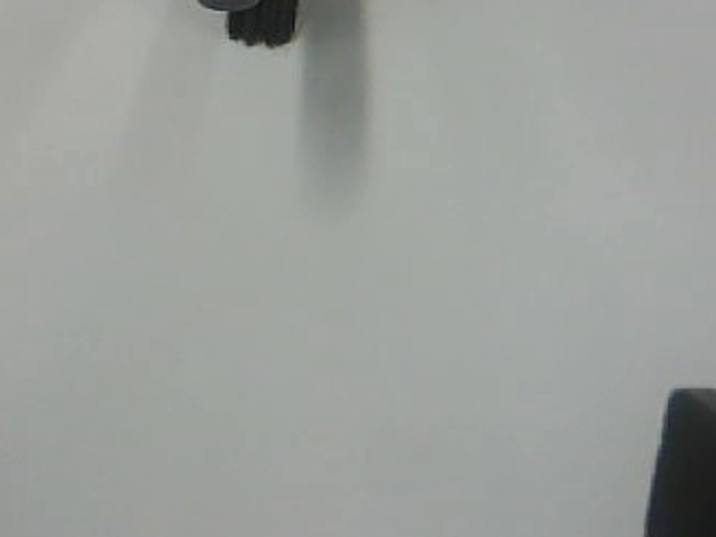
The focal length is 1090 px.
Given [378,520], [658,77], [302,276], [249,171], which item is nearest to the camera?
[378,520]

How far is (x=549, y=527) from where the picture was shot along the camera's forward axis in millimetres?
392

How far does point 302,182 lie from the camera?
0.49 meters

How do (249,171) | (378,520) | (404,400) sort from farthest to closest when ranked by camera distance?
(249,171)
(404,400)
(378,520)

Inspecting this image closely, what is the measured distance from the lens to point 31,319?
1.445 ft

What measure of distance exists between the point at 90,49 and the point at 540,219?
0.24 metres

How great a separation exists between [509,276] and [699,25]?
8.01 inches

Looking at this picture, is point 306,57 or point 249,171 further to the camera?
point 306,57

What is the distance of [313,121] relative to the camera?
0.52m

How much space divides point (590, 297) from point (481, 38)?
6.74 inches

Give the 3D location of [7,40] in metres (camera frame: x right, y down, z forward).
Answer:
(-0.181, -0.118, 0.552)

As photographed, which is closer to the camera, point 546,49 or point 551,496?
point 551,496

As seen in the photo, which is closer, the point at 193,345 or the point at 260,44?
the point at 193,345

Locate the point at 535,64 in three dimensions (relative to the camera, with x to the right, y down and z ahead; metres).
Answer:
(0.089, -0.103, 0.547)

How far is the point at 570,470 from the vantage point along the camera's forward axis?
1.333ft

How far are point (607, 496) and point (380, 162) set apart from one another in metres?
0.18

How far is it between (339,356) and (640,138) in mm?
188

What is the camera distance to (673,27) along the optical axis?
1.861 feet

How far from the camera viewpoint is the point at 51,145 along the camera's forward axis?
0.50 meters

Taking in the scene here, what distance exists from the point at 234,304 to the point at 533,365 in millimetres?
122

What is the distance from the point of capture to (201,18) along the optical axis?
0.57 m

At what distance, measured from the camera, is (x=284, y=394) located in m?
0.42

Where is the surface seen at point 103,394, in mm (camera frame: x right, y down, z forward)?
(-97, 48, 420)
